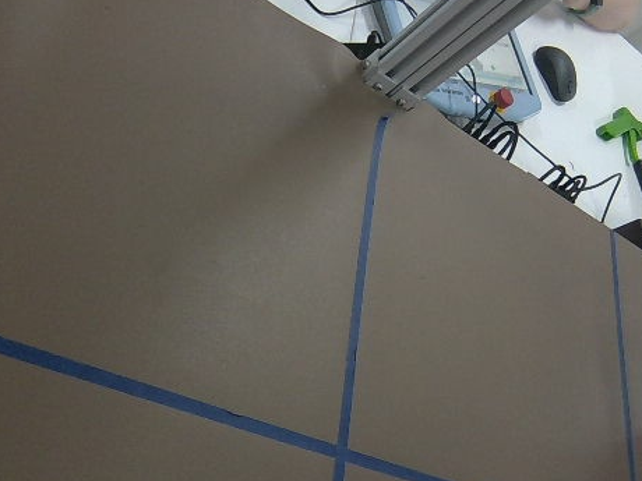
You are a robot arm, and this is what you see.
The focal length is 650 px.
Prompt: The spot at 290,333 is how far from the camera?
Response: approximately 51.1 cm

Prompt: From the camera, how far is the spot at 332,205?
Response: approximately 58.7 cm

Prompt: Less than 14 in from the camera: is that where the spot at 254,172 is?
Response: no

